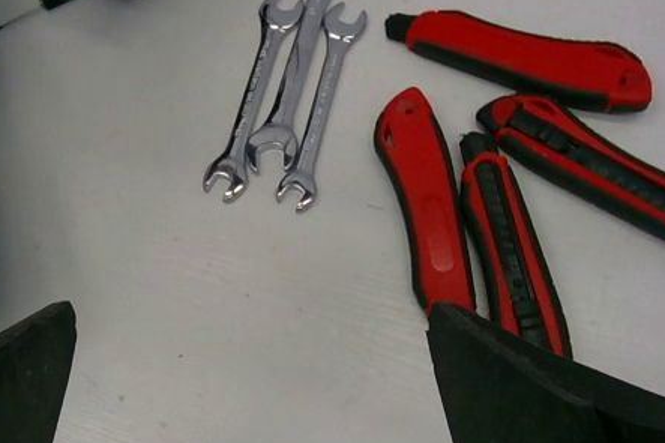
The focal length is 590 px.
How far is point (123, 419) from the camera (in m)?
0.356
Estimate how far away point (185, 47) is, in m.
0.427
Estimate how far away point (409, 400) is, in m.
0.321
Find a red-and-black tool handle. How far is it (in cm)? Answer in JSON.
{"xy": [590, 75], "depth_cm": 33.0}
